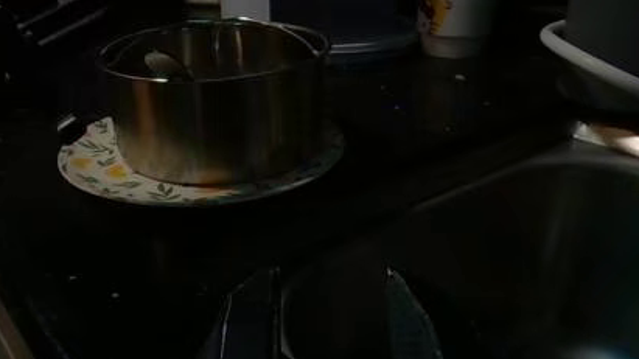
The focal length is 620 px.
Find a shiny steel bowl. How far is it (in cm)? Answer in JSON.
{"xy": [221, 108], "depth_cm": 36.1}
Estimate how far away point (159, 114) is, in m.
0.367
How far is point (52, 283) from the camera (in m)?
0.309
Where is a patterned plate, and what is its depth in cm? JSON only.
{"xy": [92, 165], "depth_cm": 41.5}
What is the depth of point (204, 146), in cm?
37.1
